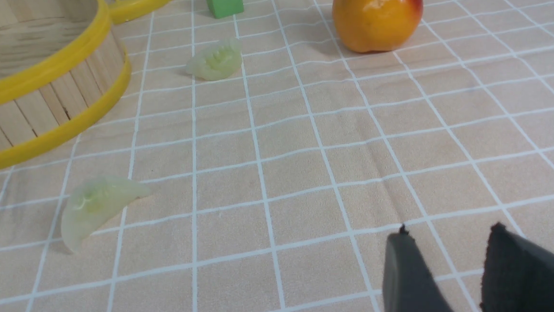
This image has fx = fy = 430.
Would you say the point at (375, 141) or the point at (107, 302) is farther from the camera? The point at (375, 141).
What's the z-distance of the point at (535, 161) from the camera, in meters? 0.293 m.
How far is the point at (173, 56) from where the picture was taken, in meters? 0.449 m.
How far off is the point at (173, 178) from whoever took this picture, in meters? 0.319 m.
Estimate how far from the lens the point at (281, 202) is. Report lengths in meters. 0.291 m.
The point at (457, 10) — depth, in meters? 0.456 m.
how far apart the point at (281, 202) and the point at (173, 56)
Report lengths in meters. 0.235 m.
